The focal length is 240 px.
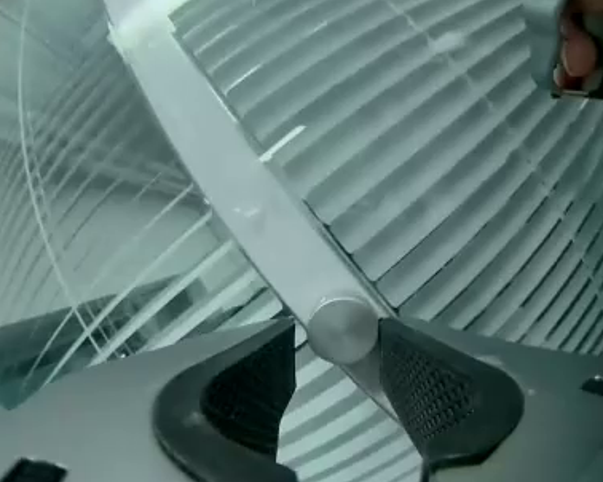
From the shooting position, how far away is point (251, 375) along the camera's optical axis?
0.08m

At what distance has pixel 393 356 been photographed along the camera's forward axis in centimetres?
9.6

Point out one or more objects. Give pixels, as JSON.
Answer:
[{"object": "blind wand", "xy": [209, 141]}]

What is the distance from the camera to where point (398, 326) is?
95mm

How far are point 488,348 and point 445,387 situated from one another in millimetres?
19

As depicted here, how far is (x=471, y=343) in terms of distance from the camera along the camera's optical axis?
6.8 cm

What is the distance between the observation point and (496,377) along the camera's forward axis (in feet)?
0.16

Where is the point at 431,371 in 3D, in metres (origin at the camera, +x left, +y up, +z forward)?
(-0.040, -0.043, 0.068)

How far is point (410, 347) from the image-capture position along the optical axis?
0.08m

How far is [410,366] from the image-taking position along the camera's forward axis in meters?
0.08

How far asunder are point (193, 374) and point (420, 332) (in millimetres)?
76

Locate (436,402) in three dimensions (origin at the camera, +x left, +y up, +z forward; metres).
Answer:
(-0.042, -0.055, 0.066)

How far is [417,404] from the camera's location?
79mm
